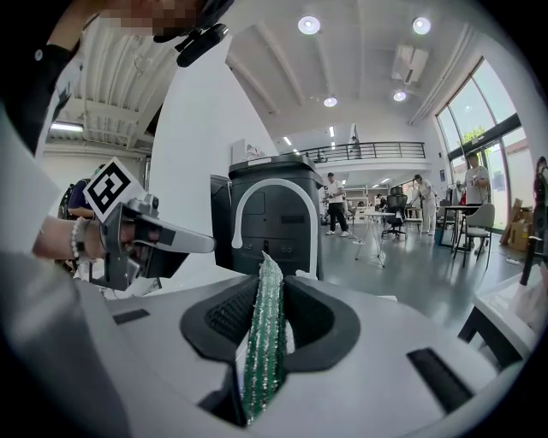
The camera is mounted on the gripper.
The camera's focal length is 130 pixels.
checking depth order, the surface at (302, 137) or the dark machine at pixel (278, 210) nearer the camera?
dark machine at pixel (278, 210)
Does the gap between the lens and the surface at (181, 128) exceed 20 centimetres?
yes
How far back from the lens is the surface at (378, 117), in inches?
147.1
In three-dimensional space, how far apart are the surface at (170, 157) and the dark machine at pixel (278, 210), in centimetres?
54.2
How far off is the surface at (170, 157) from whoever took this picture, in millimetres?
401
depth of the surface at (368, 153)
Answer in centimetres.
450.5
